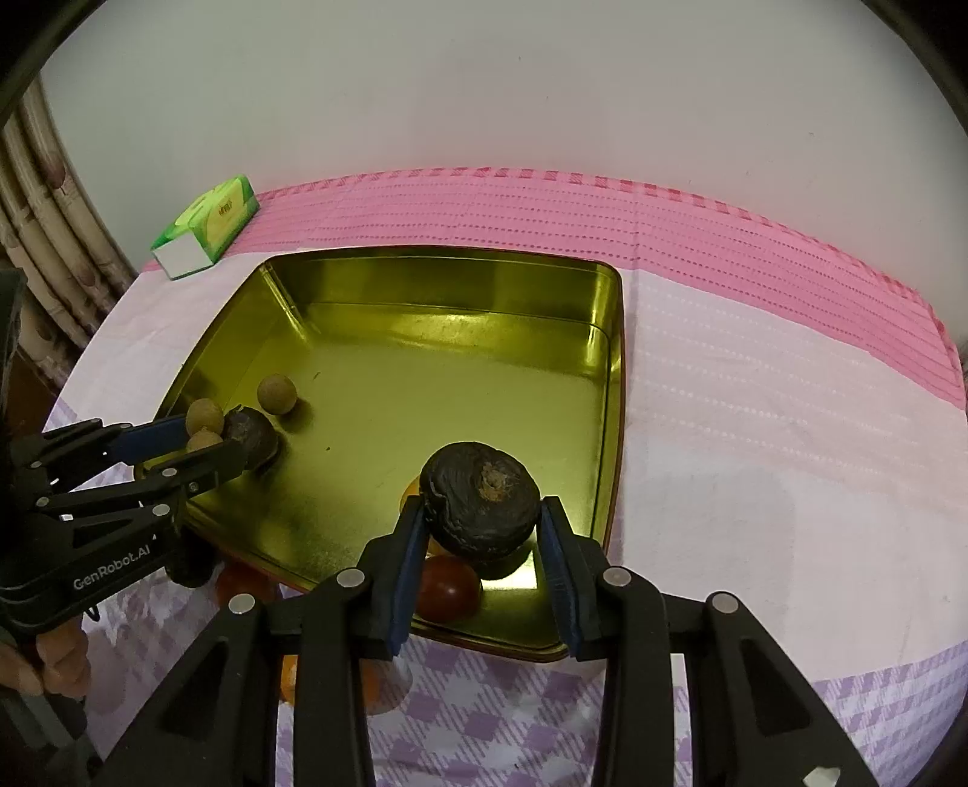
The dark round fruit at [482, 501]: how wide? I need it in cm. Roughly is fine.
4 centimeters
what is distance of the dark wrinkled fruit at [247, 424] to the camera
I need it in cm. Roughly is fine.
18 centimeters
